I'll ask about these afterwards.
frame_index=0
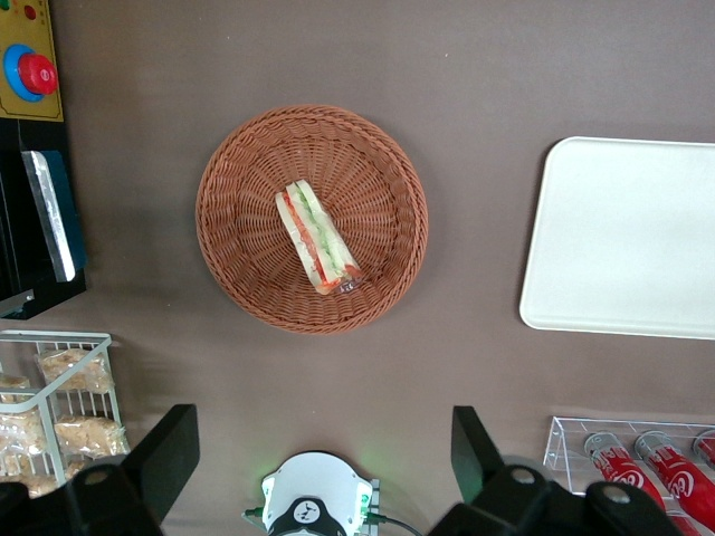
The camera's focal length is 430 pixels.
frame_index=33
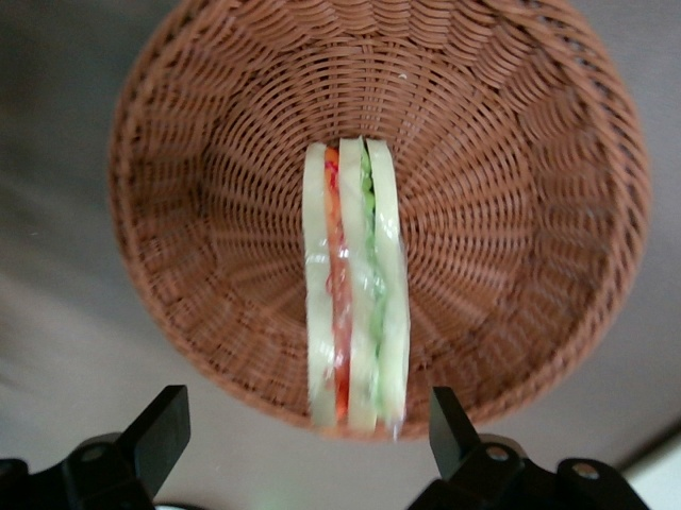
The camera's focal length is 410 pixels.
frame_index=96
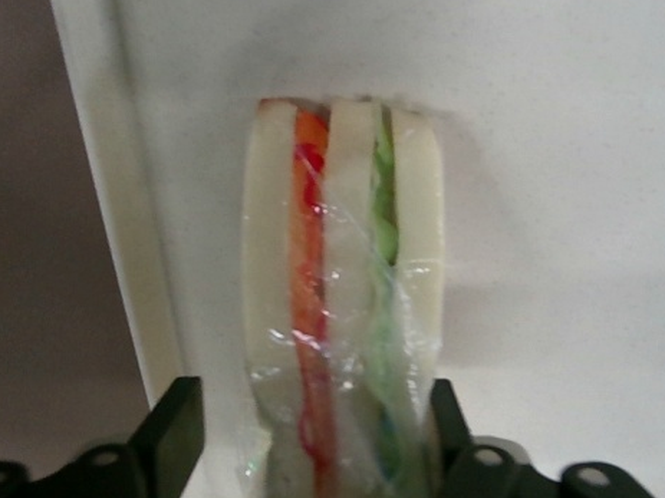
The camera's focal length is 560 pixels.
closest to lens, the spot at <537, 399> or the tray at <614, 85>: the tray at <614, 85>
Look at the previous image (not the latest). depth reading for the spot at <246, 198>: 268 millimetres
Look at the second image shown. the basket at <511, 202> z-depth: 244 millimetres
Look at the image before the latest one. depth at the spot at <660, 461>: 326 millimetres
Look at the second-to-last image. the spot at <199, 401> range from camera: 384 millimetres
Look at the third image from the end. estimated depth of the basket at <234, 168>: 550 millimetres
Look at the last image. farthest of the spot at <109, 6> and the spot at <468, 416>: the spot at <468, 416>
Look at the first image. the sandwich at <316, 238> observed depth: 510 millimetres
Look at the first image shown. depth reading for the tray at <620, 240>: 581 millimetres
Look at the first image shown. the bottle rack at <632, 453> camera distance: 683 millimetres
